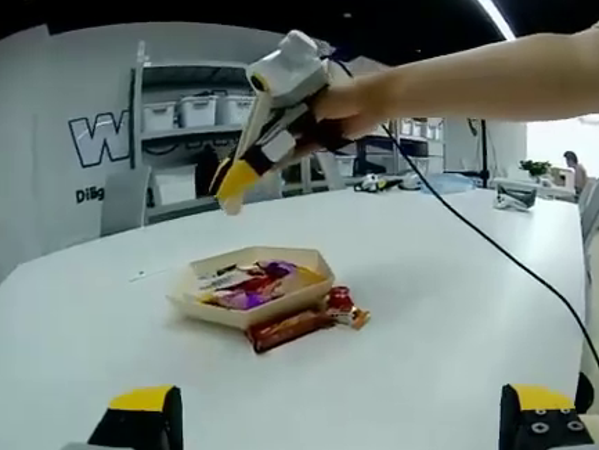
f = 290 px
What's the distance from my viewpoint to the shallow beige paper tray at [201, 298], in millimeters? around 303 millimeters
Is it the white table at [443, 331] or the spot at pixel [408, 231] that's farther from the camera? the spot at pixel [408, 231]
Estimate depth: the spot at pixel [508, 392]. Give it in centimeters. around 7.7 centimeters
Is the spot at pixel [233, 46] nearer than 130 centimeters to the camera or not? no
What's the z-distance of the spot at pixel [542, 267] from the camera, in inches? around 14.2 inches
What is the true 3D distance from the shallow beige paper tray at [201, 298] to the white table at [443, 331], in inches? around 10.1 inches
